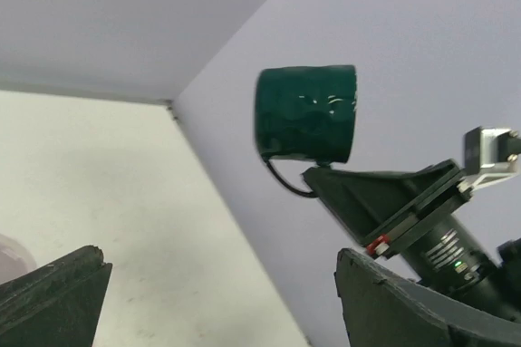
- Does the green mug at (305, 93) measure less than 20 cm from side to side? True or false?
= True.
